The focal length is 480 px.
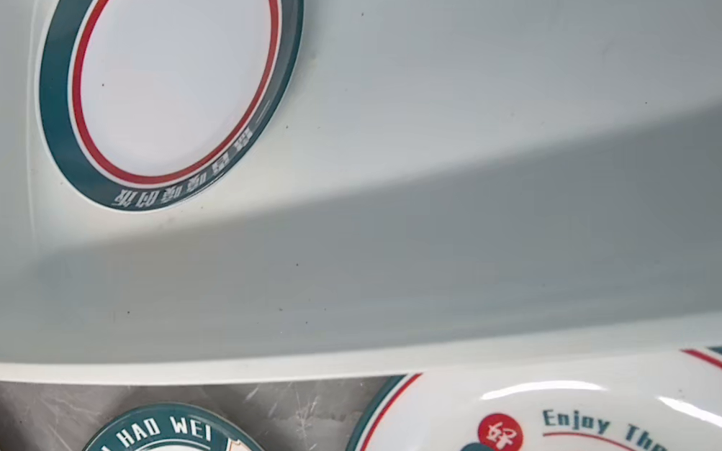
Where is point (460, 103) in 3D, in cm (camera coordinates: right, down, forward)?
(4.5, -5.5, 27.2)

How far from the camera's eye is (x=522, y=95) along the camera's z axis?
0.27 meters

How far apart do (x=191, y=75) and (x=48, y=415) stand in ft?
0.81

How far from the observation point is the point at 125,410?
0.29m

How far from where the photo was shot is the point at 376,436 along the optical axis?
0.24 metres

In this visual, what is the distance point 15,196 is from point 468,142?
0.956 ft

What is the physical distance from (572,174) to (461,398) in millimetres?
108

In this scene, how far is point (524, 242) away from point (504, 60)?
8.4 centimetres

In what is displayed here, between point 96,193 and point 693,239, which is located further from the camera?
point 96,193

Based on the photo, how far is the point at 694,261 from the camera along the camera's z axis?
0.24m

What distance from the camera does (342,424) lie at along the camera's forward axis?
26.1cm

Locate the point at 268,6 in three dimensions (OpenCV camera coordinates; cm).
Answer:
(-5.9, -12.2, 30.4)

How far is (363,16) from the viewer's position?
0.960 feet

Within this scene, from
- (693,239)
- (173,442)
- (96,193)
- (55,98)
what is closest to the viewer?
(693,239)

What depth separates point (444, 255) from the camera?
26.2 cm

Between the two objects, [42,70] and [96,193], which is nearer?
[96,193]

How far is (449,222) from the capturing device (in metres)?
0.26

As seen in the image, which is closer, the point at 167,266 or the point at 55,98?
the point at 167,266

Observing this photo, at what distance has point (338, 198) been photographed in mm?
278

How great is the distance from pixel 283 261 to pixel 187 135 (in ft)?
0.33

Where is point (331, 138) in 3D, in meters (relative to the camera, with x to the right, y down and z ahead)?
(-0.019, -0.045, 0.284)

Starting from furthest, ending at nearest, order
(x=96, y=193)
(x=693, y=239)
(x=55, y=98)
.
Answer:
(x=55, y=98) > (x=96, y=193) > (x=693, y=239)

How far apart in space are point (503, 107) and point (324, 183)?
0.09 metres
